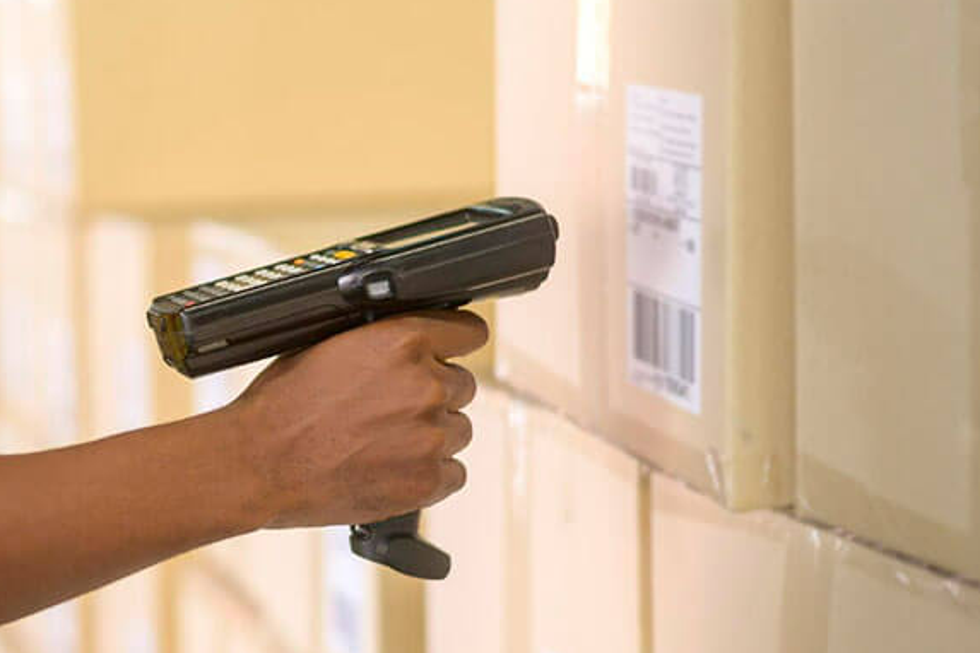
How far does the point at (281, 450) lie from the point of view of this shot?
115.4 cm.
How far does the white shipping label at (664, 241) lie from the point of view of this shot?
133.8 cm.
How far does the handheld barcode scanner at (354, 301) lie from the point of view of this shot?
120.6 cm.
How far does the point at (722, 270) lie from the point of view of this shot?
128.8 cm.
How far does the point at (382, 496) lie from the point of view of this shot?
117.5 cm.
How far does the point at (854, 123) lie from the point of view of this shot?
122.2 cm.
